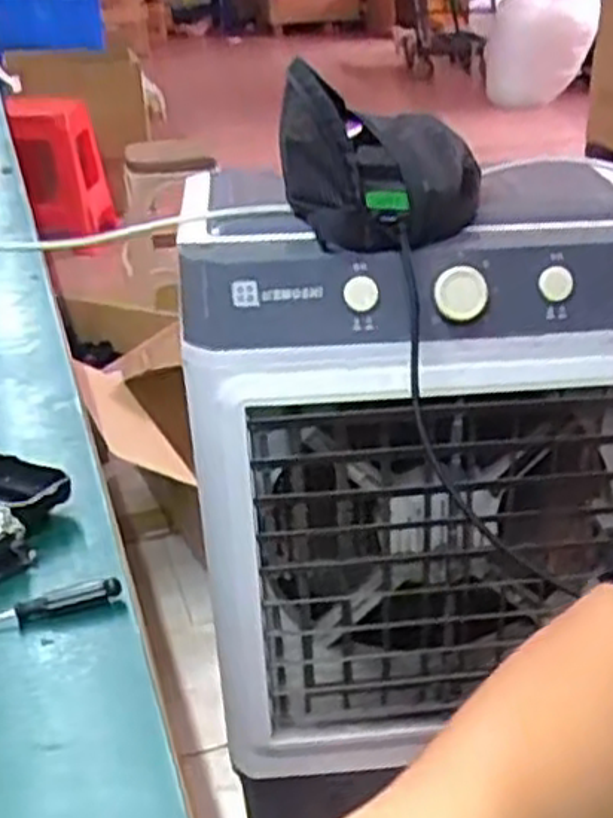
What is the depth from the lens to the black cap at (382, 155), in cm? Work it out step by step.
Edge pixels: (280, 164), (479, 165)
True size across the line of sight ≈ 16.1 cm
Apparent size = sqrt((479 - 280)^2 + (165 - 164)^2) = 199 px
Focal length ≈ 960 px
Depth = focal length * true size / apparent size = 960 * 16.1 / 199 = 77.7 cm
